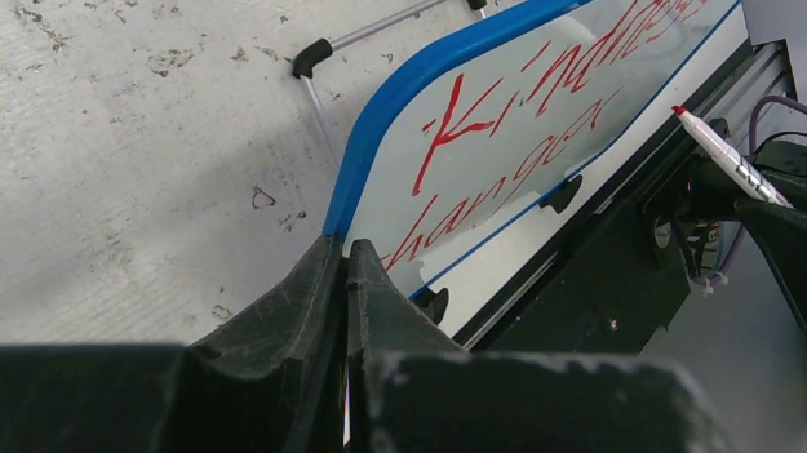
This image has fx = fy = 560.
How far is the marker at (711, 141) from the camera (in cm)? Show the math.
Physical size ≈ 7.0 cm
Edge pixels: (675, 107), (775, 204)
Size in the image = √((775 − 675)² + (204 − 107)²) = 139 px
Depth = focal length × physical size ÷ size in the image = 560 × 7.0 ÷ 139 = 28.2 cm
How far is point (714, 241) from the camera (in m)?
0.57
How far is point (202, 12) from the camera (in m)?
0.26
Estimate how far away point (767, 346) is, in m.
0.70
